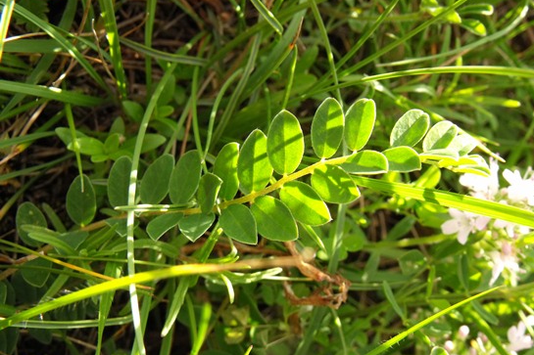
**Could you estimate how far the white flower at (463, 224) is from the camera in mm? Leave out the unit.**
183

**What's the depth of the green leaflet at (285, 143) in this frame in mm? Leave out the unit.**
155

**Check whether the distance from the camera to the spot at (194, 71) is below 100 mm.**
No.

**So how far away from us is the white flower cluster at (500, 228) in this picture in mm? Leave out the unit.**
182

